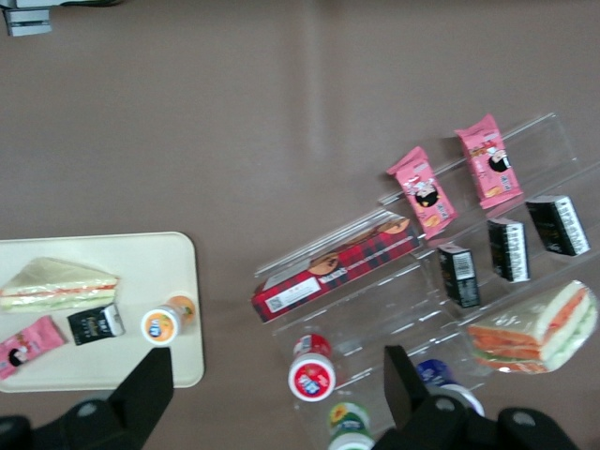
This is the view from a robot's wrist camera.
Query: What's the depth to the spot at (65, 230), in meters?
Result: 0.609 m.
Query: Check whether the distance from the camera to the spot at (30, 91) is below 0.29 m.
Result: no
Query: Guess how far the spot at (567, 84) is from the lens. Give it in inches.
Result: It's about 21.8 in away.
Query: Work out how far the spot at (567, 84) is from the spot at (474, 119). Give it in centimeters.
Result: Around 14.9 cm, point to point.
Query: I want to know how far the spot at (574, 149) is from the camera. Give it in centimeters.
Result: Close to 55.9 cm.
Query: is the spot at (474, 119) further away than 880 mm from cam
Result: no
